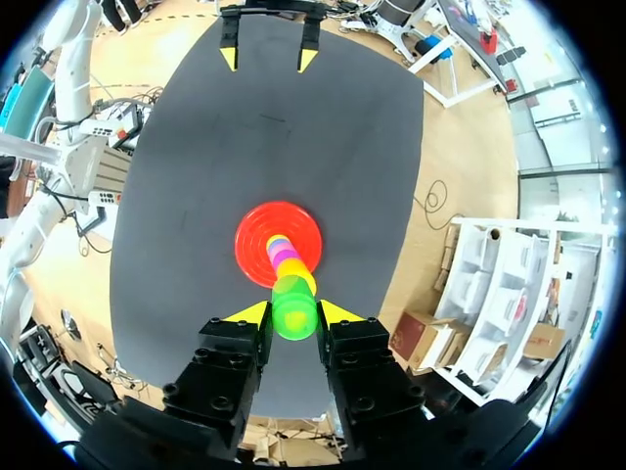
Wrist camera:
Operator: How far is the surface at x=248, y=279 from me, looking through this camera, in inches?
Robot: Roughly 16 inches.
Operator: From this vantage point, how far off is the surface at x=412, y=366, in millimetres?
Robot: Somewhere near 1030 millimetres.
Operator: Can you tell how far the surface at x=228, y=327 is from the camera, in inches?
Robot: It's roughly 4 inches from the lens.
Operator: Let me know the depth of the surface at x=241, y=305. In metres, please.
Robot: I'd estimate 0.41 metres.
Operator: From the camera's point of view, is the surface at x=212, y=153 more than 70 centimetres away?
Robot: no
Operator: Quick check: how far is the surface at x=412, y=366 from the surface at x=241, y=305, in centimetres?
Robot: About 133 centimetres.
